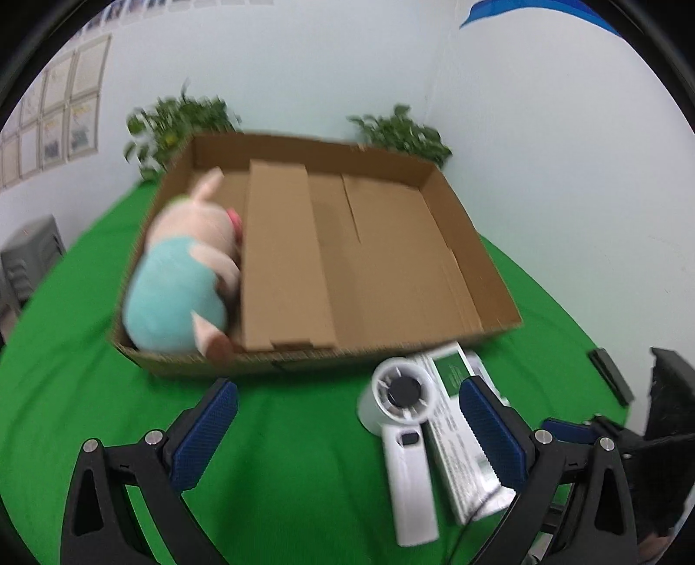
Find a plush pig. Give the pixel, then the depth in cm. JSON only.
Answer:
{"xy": [183, 278], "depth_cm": 18.0}

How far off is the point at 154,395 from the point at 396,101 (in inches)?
58.02

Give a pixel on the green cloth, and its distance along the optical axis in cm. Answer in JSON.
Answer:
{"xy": [282, 470], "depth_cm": 19.2}

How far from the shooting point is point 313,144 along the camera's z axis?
406 mm

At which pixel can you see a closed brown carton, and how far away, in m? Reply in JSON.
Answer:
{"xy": [282, 261], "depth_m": 0.255}

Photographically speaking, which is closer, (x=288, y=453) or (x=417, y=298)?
(x=288, y=453)

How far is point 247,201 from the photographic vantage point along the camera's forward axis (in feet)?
0.934

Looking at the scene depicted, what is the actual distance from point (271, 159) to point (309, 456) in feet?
1.448

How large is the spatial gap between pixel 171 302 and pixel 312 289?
12.9 cm

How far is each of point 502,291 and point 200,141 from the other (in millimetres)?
542

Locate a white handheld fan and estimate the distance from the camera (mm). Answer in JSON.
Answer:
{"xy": [404, 426], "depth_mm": 201}

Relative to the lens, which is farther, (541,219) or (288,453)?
(541,219)

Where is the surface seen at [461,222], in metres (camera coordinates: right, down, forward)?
(0.205, -0.134, 0.439)

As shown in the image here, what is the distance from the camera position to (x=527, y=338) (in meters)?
0.422

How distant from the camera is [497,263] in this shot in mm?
666

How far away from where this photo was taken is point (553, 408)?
302 millimetres

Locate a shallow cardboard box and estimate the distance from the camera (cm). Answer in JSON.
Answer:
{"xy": [469, 244], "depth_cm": 42.3}

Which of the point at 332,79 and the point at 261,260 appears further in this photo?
the point at 332,79

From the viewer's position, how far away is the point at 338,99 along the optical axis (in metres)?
1.030

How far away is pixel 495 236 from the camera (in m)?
0.861

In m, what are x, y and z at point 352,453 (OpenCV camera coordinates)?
(0.004, 0.146, 0.219)

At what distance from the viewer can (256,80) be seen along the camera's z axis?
2.856 ft
